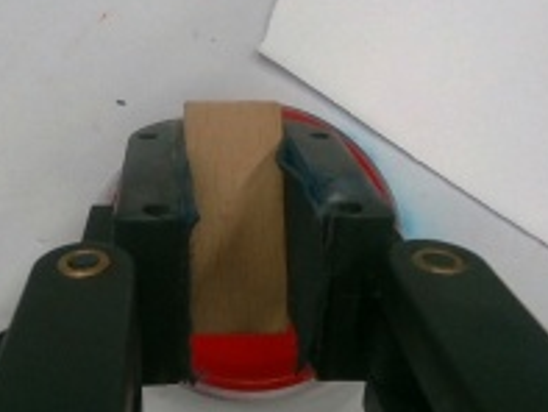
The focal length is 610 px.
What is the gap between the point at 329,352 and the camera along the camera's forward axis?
0.291ft

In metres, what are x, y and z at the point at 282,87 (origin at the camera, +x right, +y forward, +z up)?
(0.002, 0.184, 0.036)

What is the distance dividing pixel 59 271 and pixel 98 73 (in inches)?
4.81

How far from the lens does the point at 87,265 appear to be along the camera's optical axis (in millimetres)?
75

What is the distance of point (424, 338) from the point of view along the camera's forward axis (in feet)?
0.230

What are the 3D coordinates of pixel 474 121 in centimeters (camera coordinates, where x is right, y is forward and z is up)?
(5.8, 18.6, 2.5)

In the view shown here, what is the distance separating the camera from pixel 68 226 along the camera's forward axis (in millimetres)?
168

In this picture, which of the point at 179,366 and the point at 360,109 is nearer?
the point at 179,366

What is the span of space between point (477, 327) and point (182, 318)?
37mm

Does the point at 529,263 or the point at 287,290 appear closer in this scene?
the point at 287,290

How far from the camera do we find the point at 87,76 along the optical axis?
18.1 centimetres

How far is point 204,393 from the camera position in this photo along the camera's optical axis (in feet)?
0.495

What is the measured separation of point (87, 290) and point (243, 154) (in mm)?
39

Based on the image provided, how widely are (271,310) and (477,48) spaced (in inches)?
5.02

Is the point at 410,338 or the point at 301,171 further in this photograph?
the point at 301,171

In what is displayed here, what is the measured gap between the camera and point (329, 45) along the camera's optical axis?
0.619ft

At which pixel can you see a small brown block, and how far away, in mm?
(235,224), 99 mm

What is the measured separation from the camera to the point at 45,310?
6.6 cm
